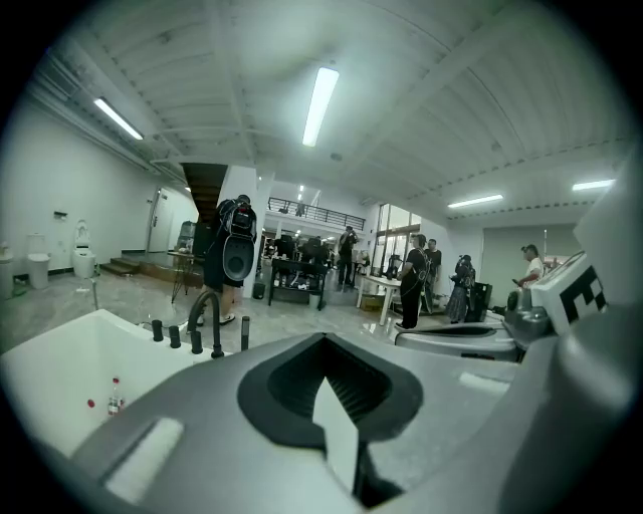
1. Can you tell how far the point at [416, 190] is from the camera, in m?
About 3.04 m
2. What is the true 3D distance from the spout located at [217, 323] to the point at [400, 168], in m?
About 3.33 m
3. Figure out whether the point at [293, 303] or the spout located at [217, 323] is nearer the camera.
The spout located at [217, 323]
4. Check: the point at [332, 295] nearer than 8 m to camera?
Yep
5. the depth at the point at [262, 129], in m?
About 1.95 m
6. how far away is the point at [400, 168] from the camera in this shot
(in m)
About 2.43 m
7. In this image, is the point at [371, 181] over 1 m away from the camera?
Yep
